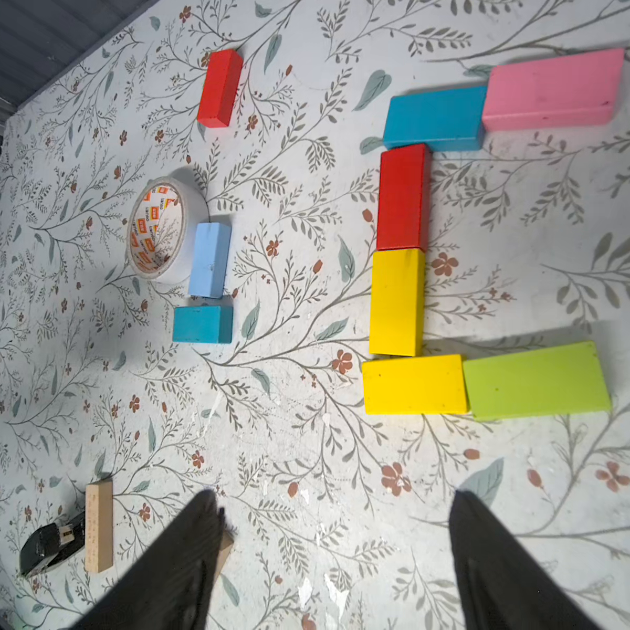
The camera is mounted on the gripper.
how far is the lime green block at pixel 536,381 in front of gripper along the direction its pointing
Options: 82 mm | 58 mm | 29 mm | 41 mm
82 mm
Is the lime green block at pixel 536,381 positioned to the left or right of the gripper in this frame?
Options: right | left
right
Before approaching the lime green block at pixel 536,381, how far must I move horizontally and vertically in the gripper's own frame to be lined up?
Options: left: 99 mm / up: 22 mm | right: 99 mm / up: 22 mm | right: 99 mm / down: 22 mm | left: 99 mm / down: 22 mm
right: 99 mm / down: 22 mm
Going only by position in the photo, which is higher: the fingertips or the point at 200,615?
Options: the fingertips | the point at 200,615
the fingertips
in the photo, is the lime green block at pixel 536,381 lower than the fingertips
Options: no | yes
no
